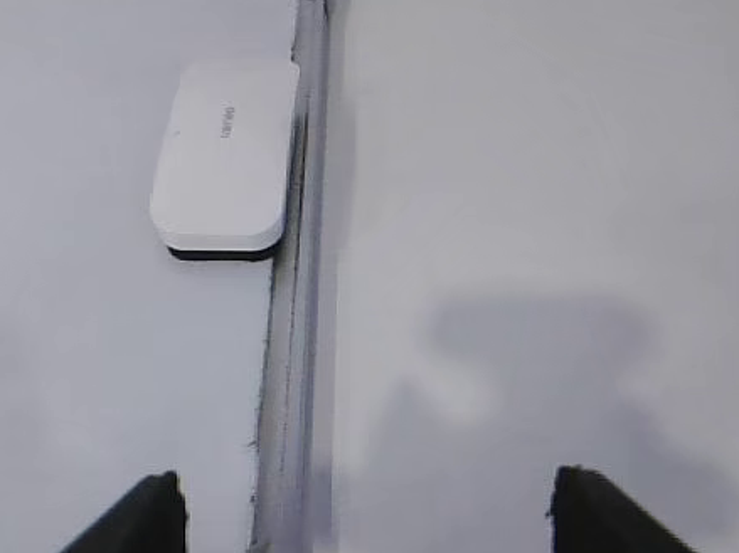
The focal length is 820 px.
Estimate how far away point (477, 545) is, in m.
0.323
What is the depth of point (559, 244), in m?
0.415
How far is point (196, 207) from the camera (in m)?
0.382
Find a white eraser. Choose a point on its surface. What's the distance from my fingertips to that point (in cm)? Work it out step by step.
Where the fingertips would meet: pixel (364, 524), depth ≈ 12.1 cm
White eraser: pixel (224, 158), depth ≈ 39.8 cm
Ahead = object depth - fingertip depth = 39.8 - 12.1 = 27.7 cm
Right of the fingertips ≈ -7.0 cm
Down from the fingertips ≈ -11.8 cm
Straight-line distance = sqrt(ahead^2 + right^2 + down^2) = sqrt(27.7^2 + (-7.0)^2 + (-11.8)^2) = 30.9 cm
